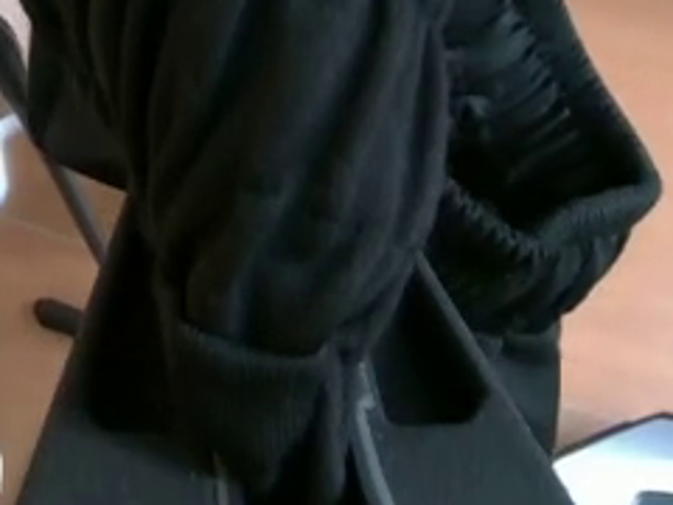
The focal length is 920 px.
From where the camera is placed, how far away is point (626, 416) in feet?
4.487

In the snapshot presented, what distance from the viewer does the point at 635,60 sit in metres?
1.626

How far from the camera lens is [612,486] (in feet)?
3.491

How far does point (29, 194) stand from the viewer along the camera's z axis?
1475 mm

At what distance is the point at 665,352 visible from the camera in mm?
1415

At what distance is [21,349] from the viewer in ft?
4.468

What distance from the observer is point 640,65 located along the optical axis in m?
1.619
